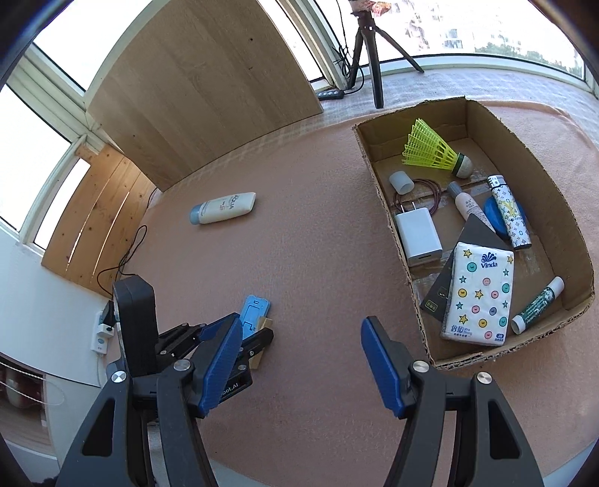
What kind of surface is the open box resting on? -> A table with a pinkish-brown covering
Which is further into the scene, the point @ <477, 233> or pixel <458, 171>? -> Pixel <458, 171>, I'd say.
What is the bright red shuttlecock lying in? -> The shuttlecock is actually yellow-green, and it is lying in a cardboard box.
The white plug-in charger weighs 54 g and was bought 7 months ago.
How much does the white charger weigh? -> The white charger weighs 54 g.
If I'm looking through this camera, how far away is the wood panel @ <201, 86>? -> Depth: 347 mm.
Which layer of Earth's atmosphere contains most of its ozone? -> Most of the ozone is in the stratosphere.
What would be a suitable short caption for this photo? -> Robot grippers beside a box of small items
